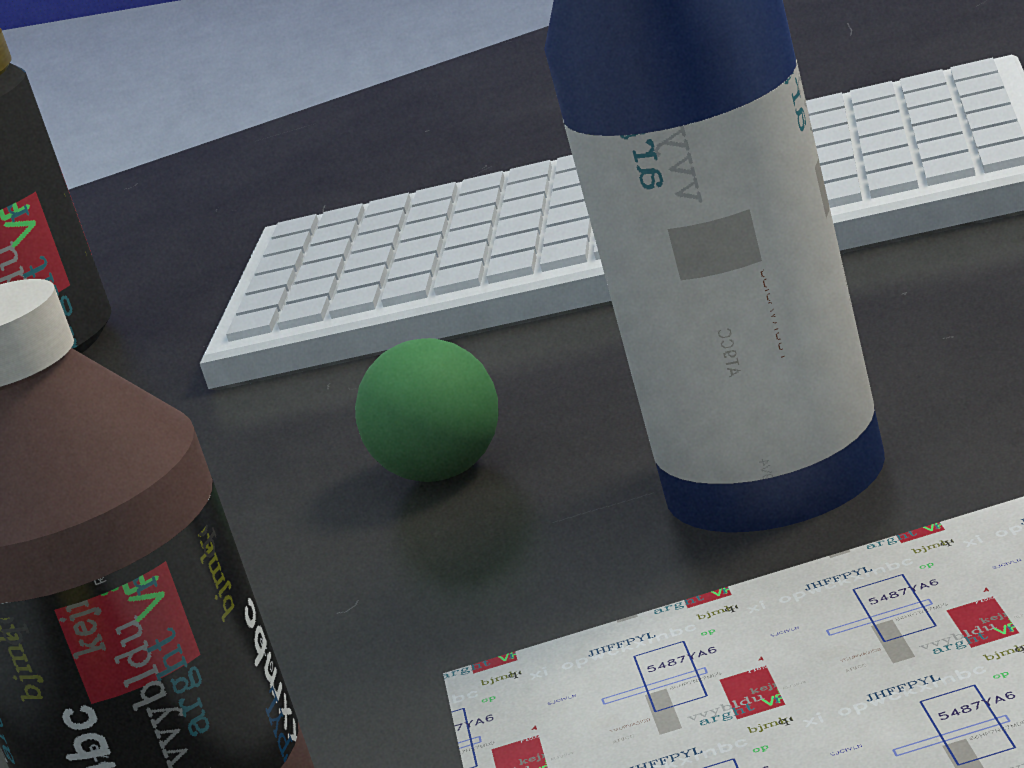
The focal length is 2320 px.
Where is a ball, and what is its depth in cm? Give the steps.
Position in the image: (426, 410)
Opposite edges: (426, 338), (426, 481)
Apparent size = 481 - 338 = 143 px
True size ≈ 4.2 cm
Distance from the camera = focal length · true size / apparent size = 2320 · 4.2 / 143 = 68.1 cm
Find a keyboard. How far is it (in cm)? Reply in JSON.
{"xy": [546, 243], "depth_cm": 81.1}
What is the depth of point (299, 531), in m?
0.691
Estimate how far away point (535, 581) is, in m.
0.624
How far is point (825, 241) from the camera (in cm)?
60.0
